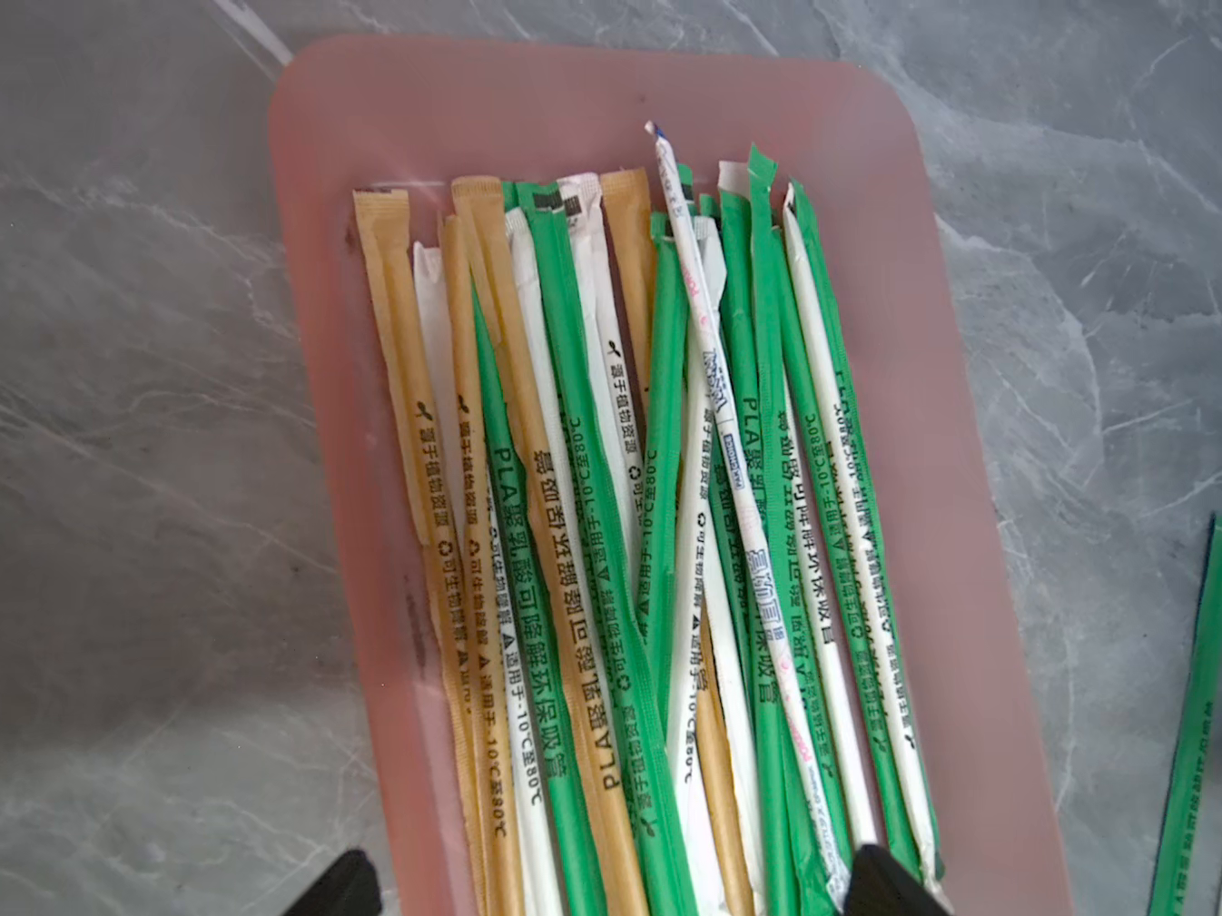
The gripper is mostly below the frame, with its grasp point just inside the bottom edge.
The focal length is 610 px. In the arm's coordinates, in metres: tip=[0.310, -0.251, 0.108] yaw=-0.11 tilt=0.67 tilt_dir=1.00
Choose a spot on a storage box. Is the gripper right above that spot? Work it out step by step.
Storage box: at (981, 491)
Going straight down, the gripper lands at: (527, 766)
Gap right in the picture ≈ 0.138 m
Gap up in the picture ≈ 0.075 m
Picture right, in the arm's axes = (cos(yaw), sin(yaw)) = (cos(-0.11), sin(-0.11)) = (0.994, -0.110)
Picture up, in the arm's axes = (-sin(yaw), cos(yaw)) = (0.110, 0.994)
Move = gap right × picture right + gap up × picture up = 0.138 × (0.994, -0.110) + 0.075 × (0.110, 0.994) = (0.145, 0.059) m
Goal = tip + move = (0.310, -0.251) + (0.145, 0.059) = (0.455, -0.192) m
Distance to move = √(0.145² + 0.059²) = 0.157 m
Lined up (within 0.02 m)? 0.157 ≥ 0.02, so no
